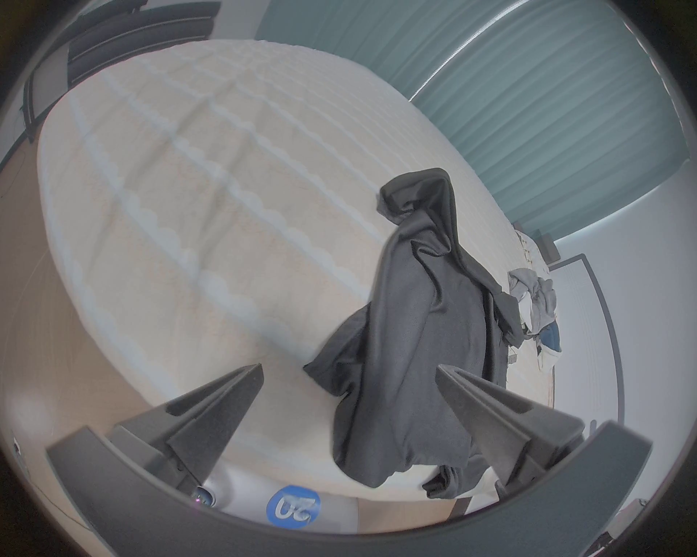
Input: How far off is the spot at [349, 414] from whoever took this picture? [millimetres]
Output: 128 mm.
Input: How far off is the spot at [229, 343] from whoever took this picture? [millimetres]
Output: 108 mm.
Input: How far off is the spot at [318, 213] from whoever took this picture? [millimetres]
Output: 185 mm.
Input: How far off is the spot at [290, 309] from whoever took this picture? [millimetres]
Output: 138 mm.
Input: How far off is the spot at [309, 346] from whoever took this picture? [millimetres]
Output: 136 mm.
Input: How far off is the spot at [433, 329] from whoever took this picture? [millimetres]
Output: 210 mm.
